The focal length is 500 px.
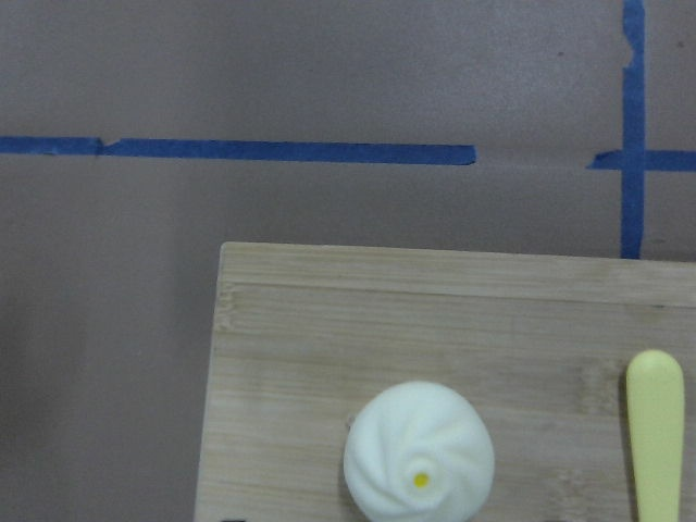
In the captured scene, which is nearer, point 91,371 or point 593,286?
point 593,286

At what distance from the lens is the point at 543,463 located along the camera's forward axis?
0.207m

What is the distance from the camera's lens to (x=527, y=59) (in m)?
0.245

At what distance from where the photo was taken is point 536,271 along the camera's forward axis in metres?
0.218

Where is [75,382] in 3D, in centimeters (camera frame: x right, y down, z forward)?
(-13.8, 6.2, 25.3)

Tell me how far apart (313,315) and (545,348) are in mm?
101

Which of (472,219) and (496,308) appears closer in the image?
(496,308)

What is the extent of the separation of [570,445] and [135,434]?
20.0 centimetres

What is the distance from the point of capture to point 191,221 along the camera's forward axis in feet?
0.839

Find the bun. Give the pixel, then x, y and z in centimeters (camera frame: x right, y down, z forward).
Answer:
(418,457), at (2.5, 7.1, 18.1)

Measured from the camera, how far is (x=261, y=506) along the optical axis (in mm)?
218

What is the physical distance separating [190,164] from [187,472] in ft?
0.500

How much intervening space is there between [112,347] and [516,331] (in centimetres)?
19.5

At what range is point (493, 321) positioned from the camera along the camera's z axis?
217 millimetres

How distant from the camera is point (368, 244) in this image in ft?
0.799

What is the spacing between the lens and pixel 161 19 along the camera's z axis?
0.887 ft

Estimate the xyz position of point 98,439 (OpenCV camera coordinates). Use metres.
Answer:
(-0.124, 0.090, 0.249)

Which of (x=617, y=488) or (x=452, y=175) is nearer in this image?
(x=617, y=488)
